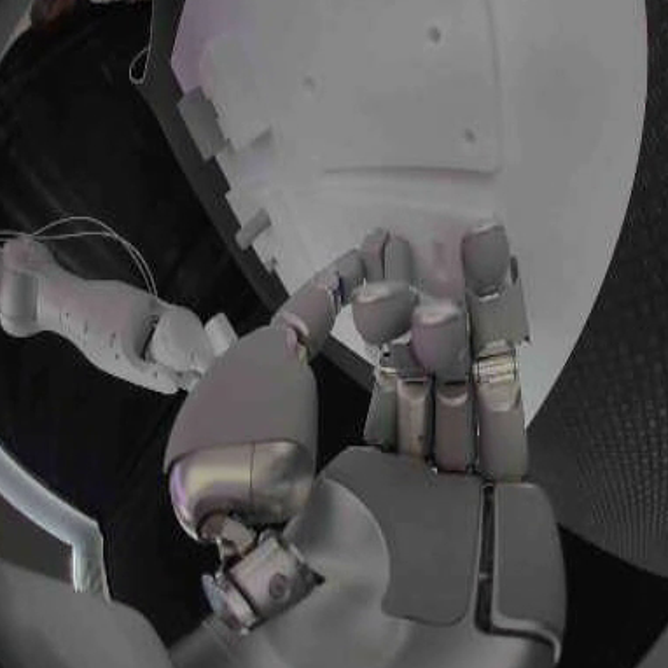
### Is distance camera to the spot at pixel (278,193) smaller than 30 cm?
yes

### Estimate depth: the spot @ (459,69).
The image puts the spot @ (459,69) at a depth of 5.1 cm.

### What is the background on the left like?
It is mostly dark, almost black, with a pale robotic-looking part and thin wires in front of it.

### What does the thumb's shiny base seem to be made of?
It seems to be made of polished metal.

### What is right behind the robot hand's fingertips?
A large pale panel

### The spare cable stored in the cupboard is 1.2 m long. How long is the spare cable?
1.2 m

